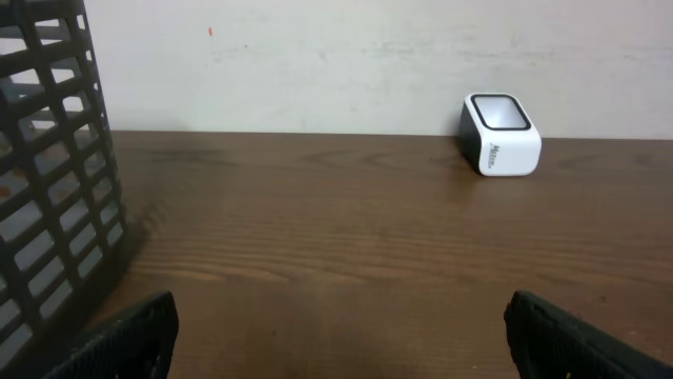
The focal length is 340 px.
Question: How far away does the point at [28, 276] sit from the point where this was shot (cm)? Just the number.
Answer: 21.1

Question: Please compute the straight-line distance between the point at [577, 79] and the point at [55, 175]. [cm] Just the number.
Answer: 71.0

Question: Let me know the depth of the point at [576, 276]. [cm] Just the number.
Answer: 33.3

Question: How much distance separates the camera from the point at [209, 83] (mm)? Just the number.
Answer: 580

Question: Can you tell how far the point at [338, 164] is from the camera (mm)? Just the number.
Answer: 520

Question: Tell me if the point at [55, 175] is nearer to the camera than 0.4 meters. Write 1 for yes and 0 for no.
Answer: 1

